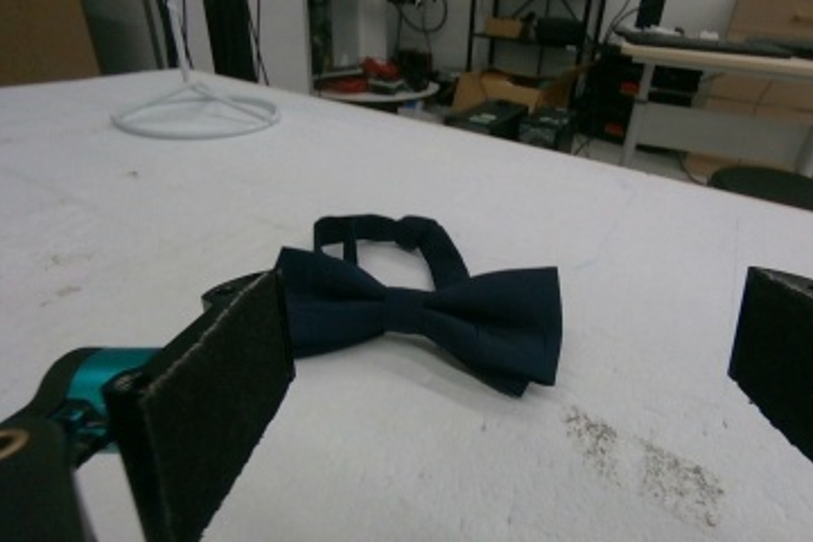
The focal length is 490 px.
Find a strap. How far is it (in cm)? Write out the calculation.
Position in the image: (416, 231)
Edges: (318, 220), (464, 262)
Size in the image = sqrt((464 - 318)^2 + (262 - 220)^2) = 152 px
Physical size ≈ 7.8 cm
Depth = focal length * physical size / size in the image = 490 * 7.8 / 152 = 25.1 cm
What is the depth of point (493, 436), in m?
0.162
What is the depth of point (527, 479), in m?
0.149
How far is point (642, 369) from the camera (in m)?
0.197
